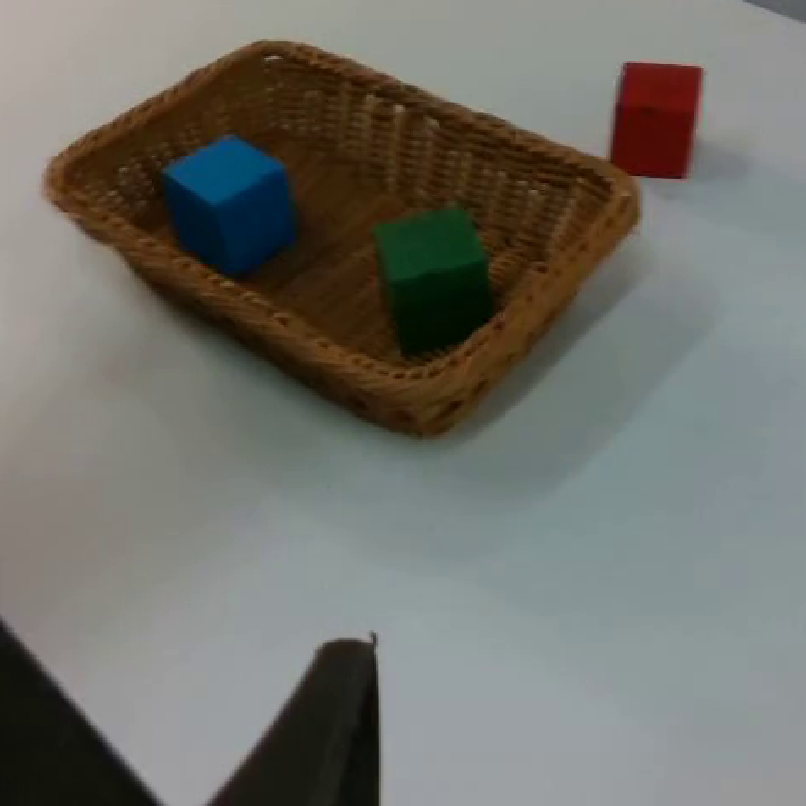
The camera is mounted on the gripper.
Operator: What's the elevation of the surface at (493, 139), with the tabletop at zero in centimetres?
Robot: 6.2cm
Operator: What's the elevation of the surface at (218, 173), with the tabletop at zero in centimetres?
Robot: 6.1cm
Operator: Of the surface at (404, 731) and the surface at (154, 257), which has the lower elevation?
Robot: the surface at (404, 731)
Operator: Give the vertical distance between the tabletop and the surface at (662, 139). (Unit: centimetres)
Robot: 2.9cm
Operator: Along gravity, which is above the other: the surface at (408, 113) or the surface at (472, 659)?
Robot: the surface at (408, 113)
